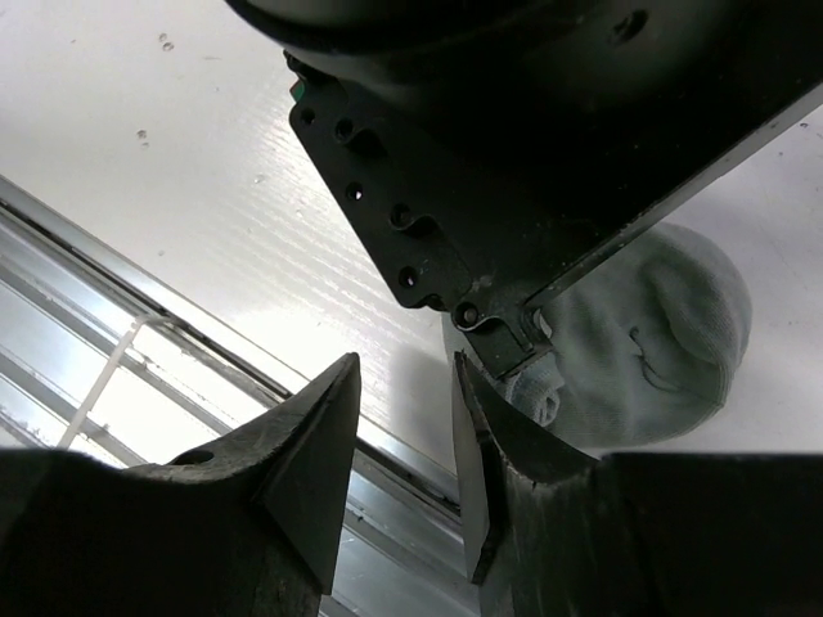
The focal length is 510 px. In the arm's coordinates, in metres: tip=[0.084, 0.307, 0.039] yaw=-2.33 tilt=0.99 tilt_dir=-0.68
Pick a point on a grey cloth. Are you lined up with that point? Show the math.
Grey cloth: at (650, 330)
Where the gripper would land if it went straight down: (420, 367)
Offset right in the image ≈ 0.077 m
Offset up in the image ≈ 0.012 m
Image right, in the arm's axes = (cos(yaw), sin(yaw)) = (cos(-2.33), sin(-2.33)) = (-0.688, -0.725)
Image up, in the arm's axes = (-sin(yaw), cos(yaw)) = (0.725, -0.688)
Move = offset right × image right + offset up × image up = 0.077 × (-0.688, -0.725) + 0.012 × (0.725, -0.688) = (-0.044, -0.064) m
Goal = tip + move = (0.084, 0.307) + (-0.044, -0.064) = (0.040, 0.243) m
Distance to move = √((-0.044)² + (-0.064)²) = 0.078 m
Lined up (within 0.02 m)? 0.078 ≥ 0.02, so no
